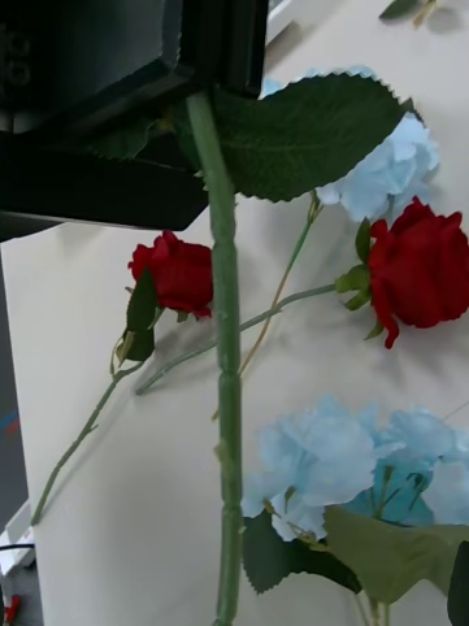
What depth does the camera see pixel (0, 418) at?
Approximately 1.931 m
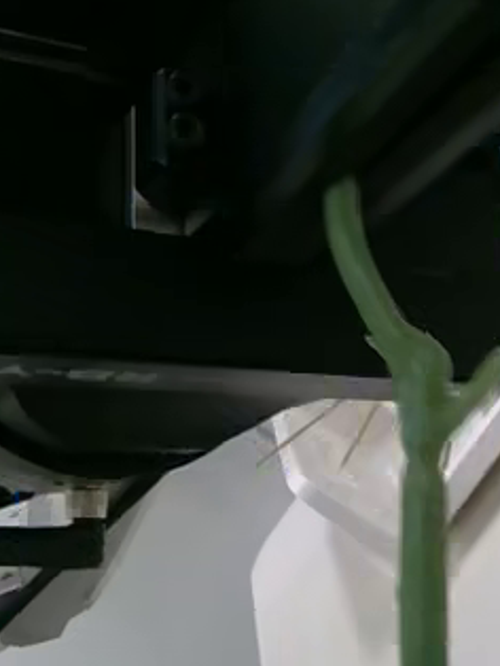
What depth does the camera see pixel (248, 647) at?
Approximately 2.587 m
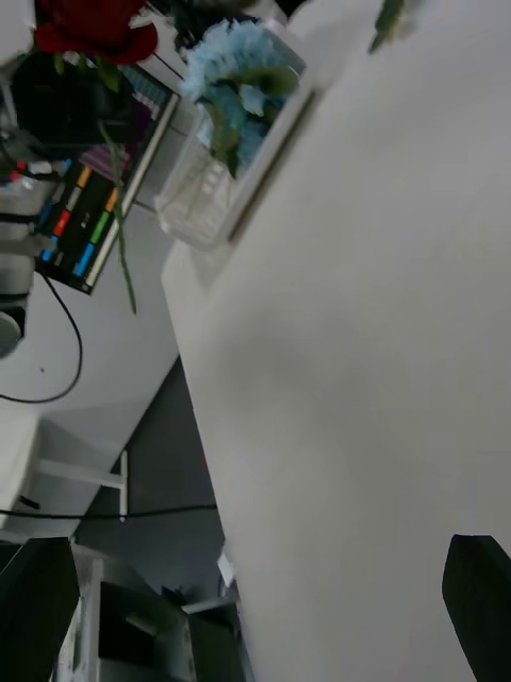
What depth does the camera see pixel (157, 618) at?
Approximately 0.554 m
